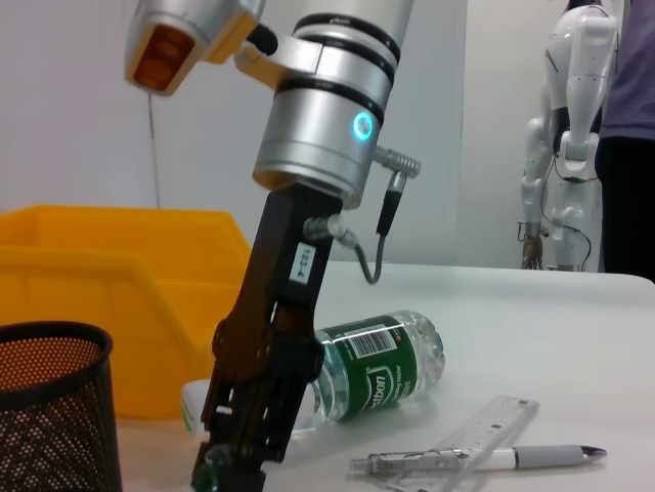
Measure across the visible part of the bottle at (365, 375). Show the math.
Actual size: about 5.7 cm
Endpoints: (353, 323), (374, 408)
Apparent size = sqrt((374 - 353)^2 + (408 - 323)^2) = 88 px
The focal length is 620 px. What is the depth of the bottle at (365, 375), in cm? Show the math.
Depth = focal length * actual size / apparent size = 620 * 5.7 / 88 = 40.2 cm
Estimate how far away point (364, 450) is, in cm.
38.3
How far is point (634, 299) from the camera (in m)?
0.64
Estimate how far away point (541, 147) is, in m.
2.13
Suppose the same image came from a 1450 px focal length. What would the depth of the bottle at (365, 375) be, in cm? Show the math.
Depth = focal length * actual size / apparent size = 1450 * 5.7 / 88 = 93.9 cm
